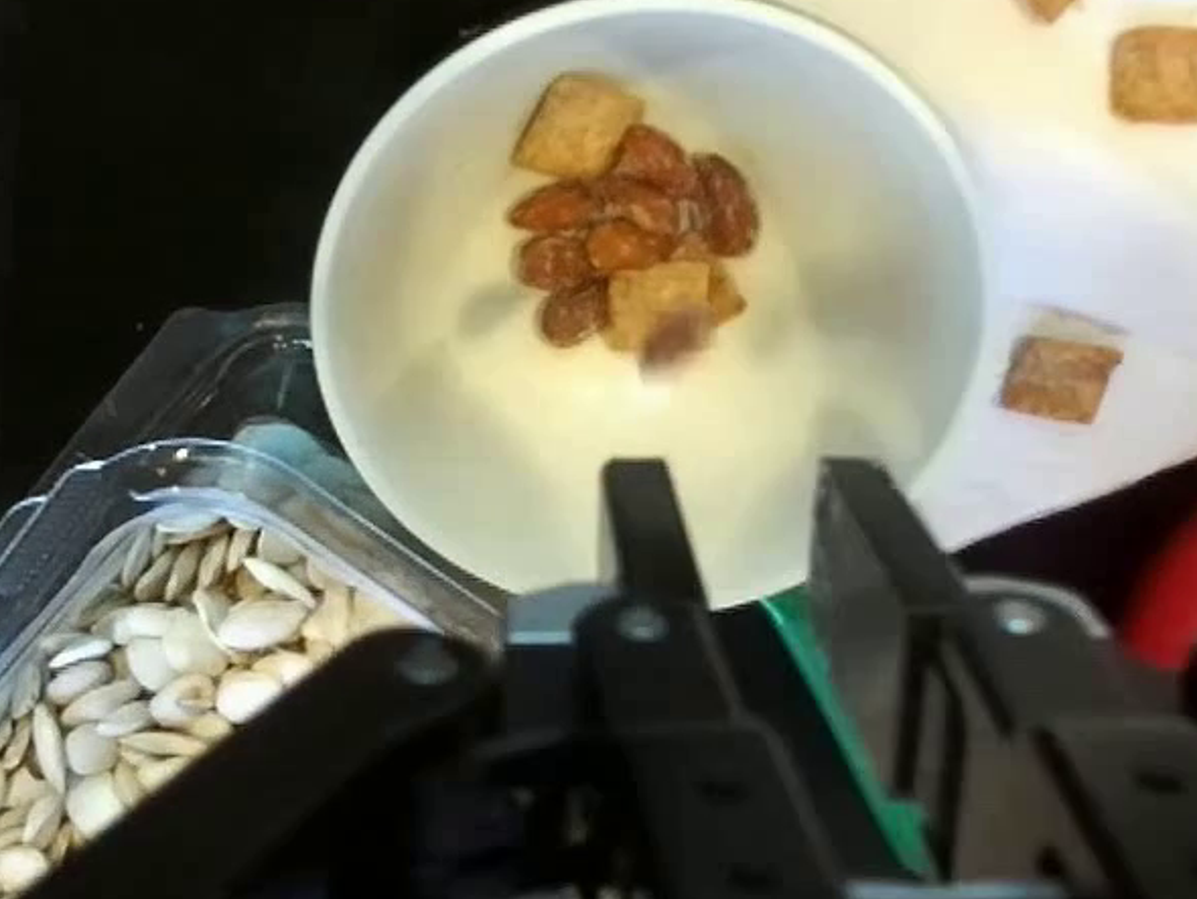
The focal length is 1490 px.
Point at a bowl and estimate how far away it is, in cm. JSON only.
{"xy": [556, 439], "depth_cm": 30.4}
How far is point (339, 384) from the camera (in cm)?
25.4
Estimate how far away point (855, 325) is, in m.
0.280
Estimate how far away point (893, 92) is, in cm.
22.7
